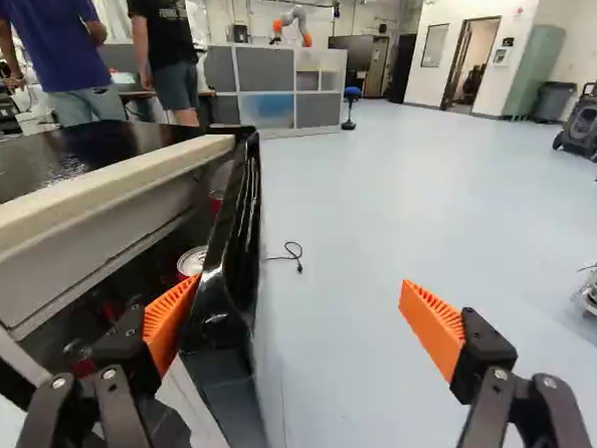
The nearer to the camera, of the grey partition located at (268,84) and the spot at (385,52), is the grey partition located at (268,84).
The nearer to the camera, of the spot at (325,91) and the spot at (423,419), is the spot at (423,419).
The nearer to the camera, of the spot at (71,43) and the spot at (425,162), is the spot at (71,43).
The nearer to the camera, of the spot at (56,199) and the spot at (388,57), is the spot at (56,199).
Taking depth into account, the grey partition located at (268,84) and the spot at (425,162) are 8 feet apart.
